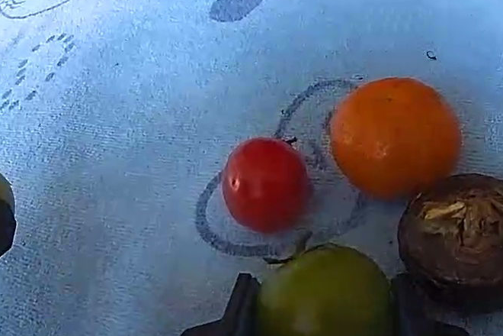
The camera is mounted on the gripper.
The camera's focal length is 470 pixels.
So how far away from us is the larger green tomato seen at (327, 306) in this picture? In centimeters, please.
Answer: 10.2 centimeters
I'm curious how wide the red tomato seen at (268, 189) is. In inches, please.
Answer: 1.1 inches
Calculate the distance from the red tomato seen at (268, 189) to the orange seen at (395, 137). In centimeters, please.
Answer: 3.9 centimeters
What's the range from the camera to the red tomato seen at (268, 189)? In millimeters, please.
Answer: 135 millimeters
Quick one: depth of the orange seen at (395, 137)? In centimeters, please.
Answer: 13.0 centimeters
